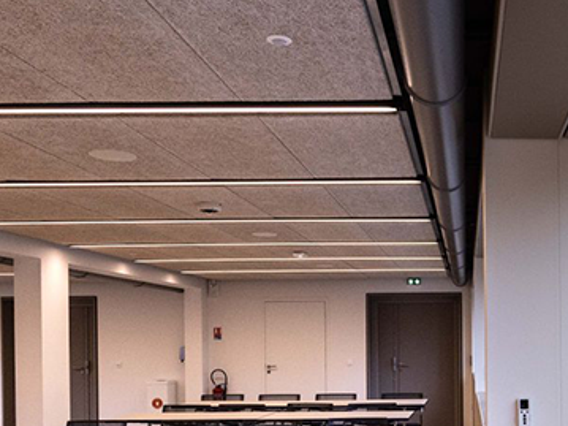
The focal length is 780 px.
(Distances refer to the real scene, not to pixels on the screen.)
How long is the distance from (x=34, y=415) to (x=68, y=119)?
599 centimetres

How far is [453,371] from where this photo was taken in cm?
1417

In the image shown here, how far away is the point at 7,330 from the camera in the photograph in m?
16.5

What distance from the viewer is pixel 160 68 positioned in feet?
11.8

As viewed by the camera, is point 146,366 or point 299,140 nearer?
point 299,140

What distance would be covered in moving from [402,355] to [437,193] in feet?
32.5

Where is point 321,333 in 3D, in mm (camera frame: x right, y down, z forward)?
(733, 2262, 14778)

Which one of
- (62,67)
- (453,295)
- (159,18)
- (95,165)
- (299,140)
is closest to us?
(159,18)

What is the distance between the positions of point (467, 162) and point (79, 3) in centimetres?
343

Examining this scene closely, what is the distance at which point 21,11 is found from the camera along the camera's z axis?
306 cm

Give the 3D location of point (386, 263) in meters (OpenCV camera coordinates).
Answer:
(1.59, 0.78, 12.04)

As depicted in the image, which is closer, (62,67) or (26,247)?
(62,67)

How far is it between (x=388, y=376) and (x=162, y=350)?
438 centimetres

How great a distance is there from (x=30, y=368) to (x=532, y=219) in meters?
7.83

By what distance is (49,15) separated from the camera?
10.1 feet

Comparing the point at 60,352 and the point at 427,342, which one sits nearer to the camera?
the point at 60,352

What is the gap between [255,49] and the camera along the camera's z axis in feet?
10.9

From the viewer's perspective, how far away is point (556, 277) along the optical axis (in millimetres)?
3211

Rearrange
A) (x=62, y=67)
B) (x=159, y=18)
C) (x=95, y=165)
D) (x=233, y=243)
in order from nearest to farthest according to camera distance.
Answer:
1. (x=159, y=18)
2. (x=62, y=67)
3. (x=95, y=165)
4. (x=233, y=243)

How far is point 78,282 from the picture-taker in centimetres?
1598

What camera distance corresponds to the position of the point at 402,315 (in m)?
14.6

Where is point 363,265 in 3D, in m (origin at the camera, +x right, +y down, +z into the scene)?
(1.26, 0.82, 12.33)

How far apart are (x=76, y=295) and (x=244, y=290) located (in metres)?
3.30
